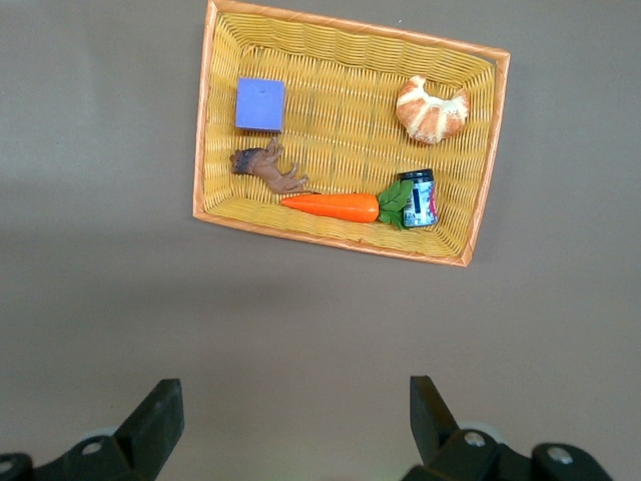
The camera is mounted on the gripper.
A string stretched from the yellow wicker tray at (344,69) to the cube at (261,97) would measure 133 millimeters.
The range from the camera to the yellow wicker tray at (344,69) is 551 millimeters.
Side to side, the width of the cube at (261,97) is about 61 millimeters.
